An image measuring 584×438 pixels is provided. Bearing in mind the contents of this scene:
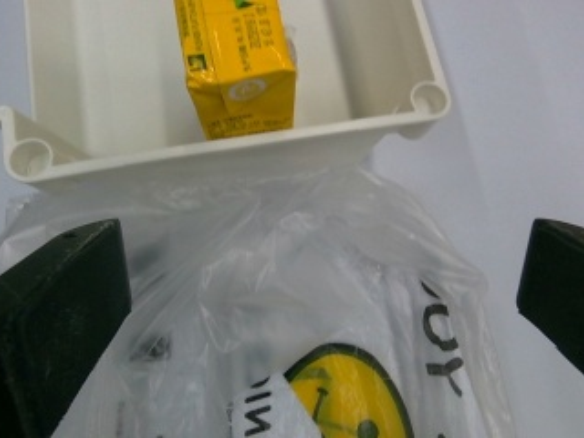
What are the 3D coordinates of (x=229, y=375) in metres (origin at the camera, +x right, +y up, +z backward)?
(-0.034, -0.086, -0.218)

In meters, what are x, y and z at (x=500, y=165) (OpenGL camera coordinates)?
(0.138, 0.036, -0.258)

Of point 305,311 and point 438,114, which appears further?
point 305,311

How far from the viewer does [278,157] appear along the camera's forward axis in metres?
0.18

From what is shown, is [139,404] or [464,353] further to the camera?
[139,404]

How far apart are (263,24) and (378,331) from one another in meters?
0.17

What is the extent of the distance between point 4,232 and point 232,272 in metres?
0.10

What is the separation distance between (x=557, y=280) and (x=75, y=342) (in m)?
0.09

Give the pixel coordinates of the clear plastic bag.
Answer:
(307, 302)

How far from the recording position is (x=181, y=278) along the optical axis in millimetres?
209

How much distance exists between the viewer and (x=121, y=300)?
0.08 meters

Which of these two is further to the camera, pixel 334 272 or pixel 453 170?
pixel 453 170

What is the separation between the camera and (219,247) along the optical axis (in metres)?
0.19

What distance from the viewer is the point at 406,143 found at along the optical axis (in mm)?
258

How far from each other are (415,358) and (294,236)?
99mm

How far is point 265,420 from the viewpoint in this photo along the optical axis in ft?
0.70

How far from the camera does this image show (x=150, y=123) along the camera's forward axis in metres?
0.25

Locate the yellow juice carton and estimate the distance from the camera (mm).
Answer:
[234,62], 142 mm

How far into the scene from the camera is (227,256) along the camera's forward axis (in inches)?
7.50
